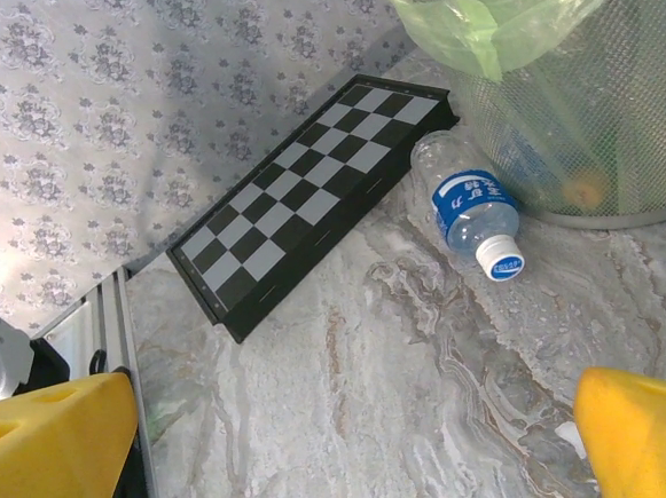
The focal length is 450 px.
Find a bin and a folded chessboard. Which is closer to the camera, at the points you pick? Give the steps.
Bin: at (625, 120), depth ~ 26.7 cm
Folded chessboard: at (315, 195), depth ~ 49.2 cm
Comparison: 26.7 < 49.2
Closer: bin
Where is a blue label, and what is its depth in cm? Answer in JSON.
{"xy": [470, 206], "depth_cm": 35.0}
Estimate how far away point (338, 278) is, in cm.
45.3
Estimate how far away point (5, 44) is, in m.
0.50
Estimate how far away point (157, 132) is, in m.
0.62
